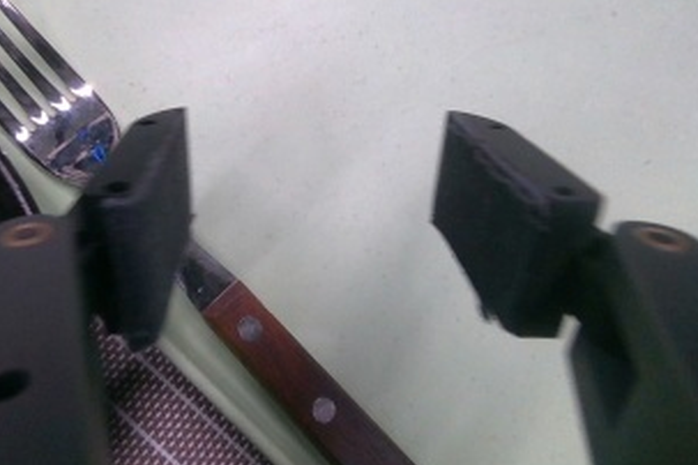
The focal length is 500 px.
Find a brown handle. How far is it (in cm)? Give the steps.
Position in the image: (358, 447)
Edge pixels: (286, 411), (326, 373)
Size in pixels = √((326 - 286)² + (411 - 373)²) = 55 px
True size ≈ 1.4 cm
Depth = focal length · true size / size in pixels = 500 · 1.4 / 55 = 12.7 cm
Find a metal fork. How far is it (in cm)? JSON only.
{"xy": [65, 134], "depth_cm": 13.5}
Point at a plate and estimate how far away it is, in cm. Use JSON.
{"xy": [323, 31], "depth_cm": 15.4}
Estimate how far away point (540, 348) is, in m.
0.15
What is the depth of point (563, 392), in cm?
14.4
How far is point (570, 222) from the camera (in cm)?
7.7
